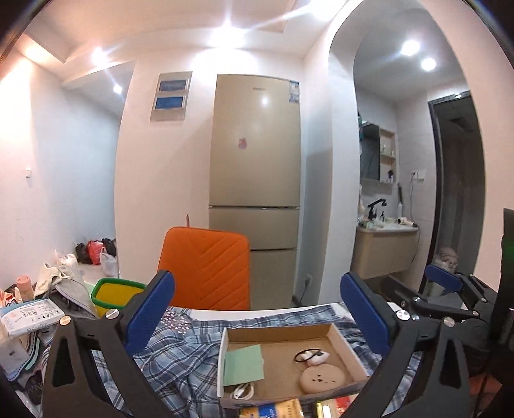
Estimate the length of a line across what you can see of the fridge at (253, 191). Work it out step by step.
Actual size ≈ 51.5 cm
Edges: (209, 191), (299, 193)
Size in the image = √((299 - 209)² + (193 - 191)²) = 90 px
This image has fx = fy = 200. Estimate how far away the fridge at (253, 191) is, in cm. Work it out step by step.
Depth = focal length · actual size / size in the image = 200 · 51.5 / 90 = 114.4 cm
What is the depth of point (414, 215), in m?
1.607
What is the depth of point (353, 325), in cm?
38.7
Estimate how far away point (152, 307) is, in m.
0.079
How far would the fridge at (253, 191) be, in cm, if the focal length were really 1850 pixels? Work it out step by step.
Depth = focal length · actual size / size in the image = 1850 · 51.5 / 90 = 1058.6 cm
